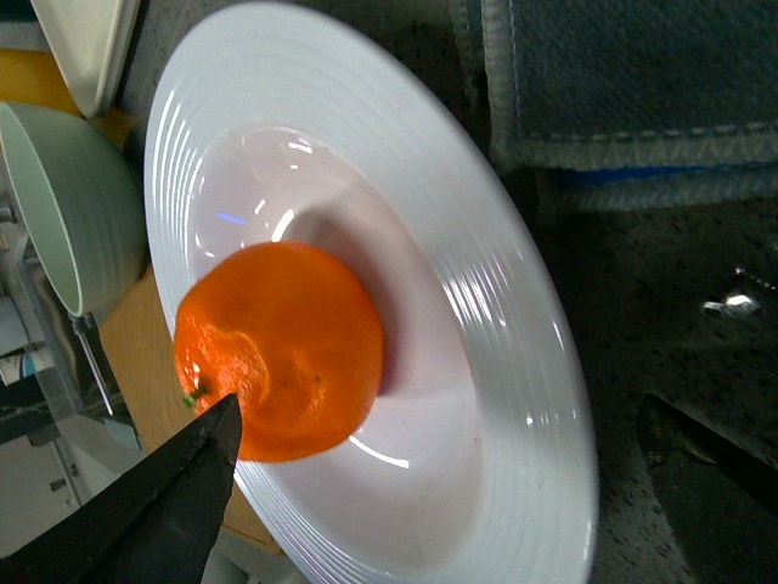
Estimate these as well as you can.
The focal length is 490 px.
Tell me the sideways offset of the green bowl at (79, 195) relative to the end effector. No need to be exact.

Left 7 in

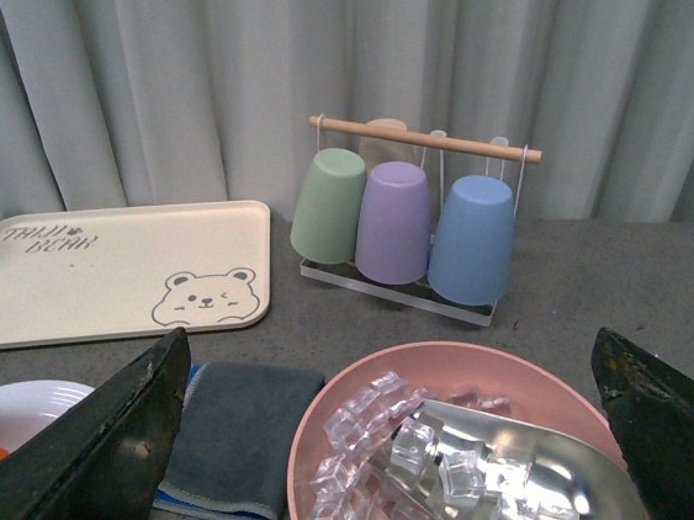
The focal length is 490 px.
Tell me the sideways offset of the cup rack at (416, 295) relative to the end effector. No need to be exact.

Right 3 in

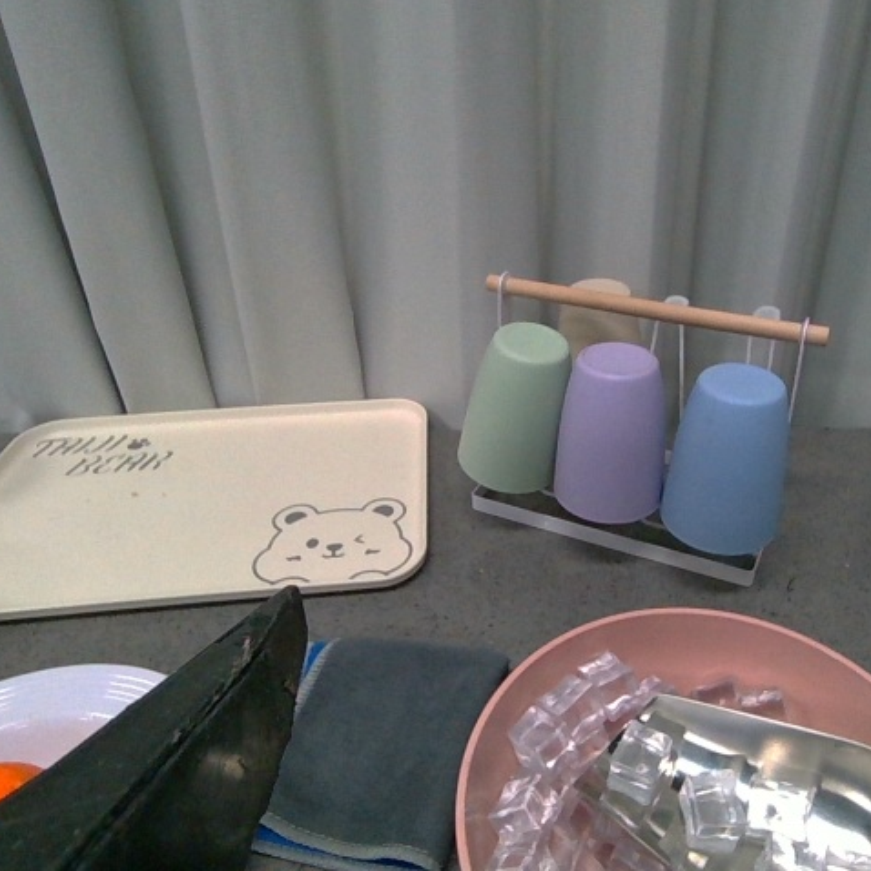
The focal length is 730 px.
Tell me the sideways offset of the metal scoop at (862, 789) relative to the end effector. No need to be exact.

Right 5 in

